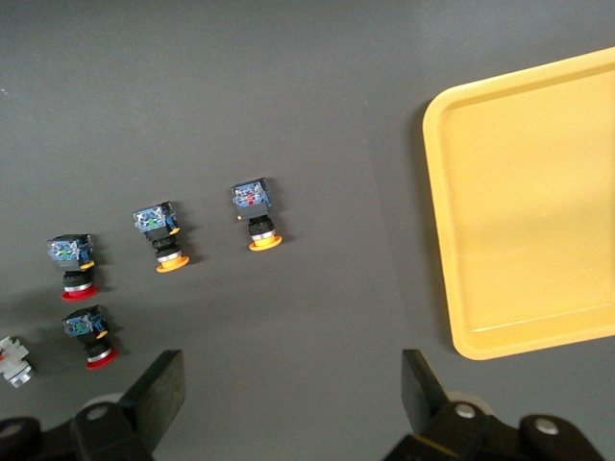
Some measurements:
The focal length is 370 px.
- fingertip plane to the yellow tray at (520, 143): 25.9 centimetres.
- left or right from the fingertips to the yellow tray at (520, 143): Right.
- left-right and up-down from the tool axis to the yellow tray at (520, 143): Right 24.6 centimetres, up 12.8 centimetres.
